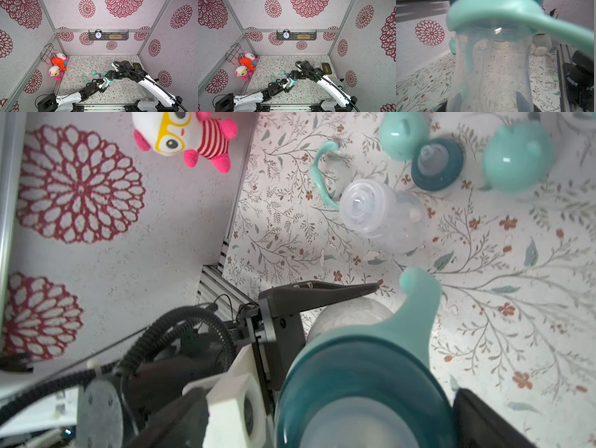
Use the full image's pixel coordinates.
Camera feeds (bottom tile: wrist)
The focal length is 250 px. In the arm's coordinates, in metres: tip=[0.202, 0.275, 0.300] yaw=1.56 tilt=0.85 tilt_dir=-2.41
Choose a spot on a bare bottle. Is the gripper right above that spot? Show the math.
Bare bottle: pixel (381, 215)
Going straight down, the gripper lands at: (331, 405)
Gap right in the image ≈ -0.051 m, ignoring height (the point only appears right of the landing spot because of the viewpoint)
Gap up in the image ≈ 0.113 m
Image right, in the arm's axes = (cos(yaw), sin(yaw)) = (cos(1.56), sin(1.56)) = (0.011, 1.000)
Image up, in the arm's axes = (-sin(yaw), cos(yaw)) = (-1.000, 0.011)
Move = gap right × image right + gap up × image up = -0.051 × (0.011, 1.000) + 0.113 × (-1.000, 0.011) = (-0.114, -0.050) m
Target = tip + move = (0.202, 0.275) + (-0.114, -0.050) = (0.088, 0.225) m
Distance to move = √((-0.114)² + (-0.050)²) = 0.124 m
Lined up (within 0.02 m)? 0.124 ≥ 0.02, so no
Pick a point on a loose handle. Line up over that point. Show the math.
Loose handle: pixel (317, 177)
Going straight down, the gripper lands at: (331, 405)
Gap right in the image ≈ -0.192 m
Gap up in the image ≈ 0.213 m
Image right, in the arm's axes = (cos(yaw), sin(yaw)) = (cos(1.56), sin(1.56)) = (0.011, 1.000)
Image up, in the arm's axes = (-sin(yaw), cos(yaw)) = (-1.000, 0.011)
Move = gap right × image right + gap up × image up = -0.192 × (0.011, 1.000) + 0.213 × (-1.000, 0.011) = (-0.215, -0.190) m
Target = tip + move = (0.202, 0.275) + (-0.215, -0.190) = (-0.013, 0.085) m
Distance to move = √((-0.215)² + (-0.190)²) = 0.287 m
Already lined up (within 0.02 m)? 0.287 ≥ 0.02, so no
